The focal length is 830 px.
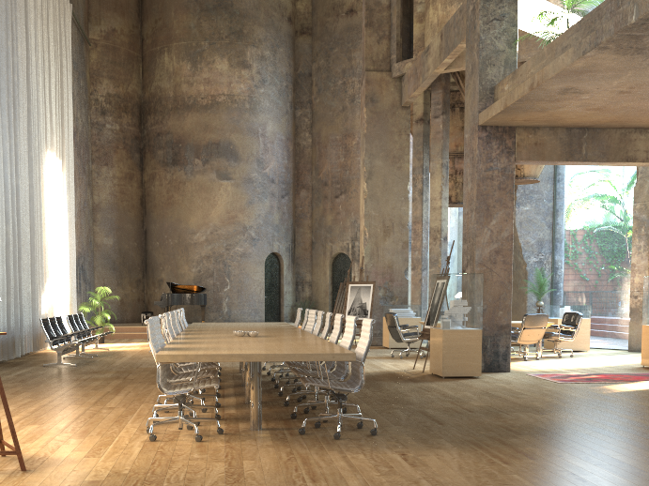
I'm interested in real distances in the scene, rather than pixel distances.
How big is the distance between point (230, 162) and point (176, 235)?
2.85 metres

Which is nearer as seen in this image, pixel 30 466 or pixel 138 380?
pixel 30 466

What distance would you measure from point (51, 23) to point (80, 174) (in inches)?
205

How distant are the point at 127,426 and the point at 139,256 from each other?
20.2 meters

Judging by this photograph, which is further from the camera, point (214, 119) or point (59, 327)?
point (214, 119)

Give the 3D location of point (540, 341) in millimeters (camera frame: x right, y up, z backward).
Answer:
(4209, -1932, -16097)

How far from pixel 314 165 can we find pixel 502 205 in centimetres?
1552

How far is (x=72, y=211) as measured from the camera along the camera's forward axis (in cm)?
2147

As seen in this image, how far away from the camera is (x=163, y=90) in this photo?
26765mm

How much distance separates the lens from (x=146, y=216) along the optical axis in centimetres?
2733

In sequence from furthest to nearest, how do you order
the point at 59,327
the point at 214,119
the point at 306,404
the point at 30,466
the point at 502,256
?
the point at 214,119
the point at 59,327
the point at 502,256
the point at 306,404
the point at 30,466

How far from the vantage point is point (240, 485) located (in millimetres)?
5145

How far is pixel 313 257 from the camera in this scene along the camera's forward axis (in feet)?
92.6

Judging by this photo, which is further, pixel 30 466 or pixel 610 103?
pixel 610 103

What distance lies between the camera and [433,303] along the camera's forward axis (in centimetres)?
4472

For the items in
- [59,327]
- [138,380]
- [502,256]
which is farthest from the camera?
[59,327]

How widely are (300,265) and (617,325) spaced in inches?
566

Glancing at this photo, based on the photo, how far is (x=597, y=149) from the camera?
13.5 m

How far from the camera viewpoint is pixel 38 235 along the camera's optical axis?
17.4 meters

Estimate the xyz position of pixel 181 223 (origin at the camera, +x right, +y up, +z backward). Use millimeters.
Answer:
(-4490, 584, -26221)

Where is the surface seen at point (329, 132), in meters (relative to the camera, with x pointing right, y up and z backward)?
(0.14, 3.52, -27.70)

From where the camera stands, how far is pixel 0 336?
1410cm

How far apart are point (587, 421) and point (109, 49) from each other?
22198 mm
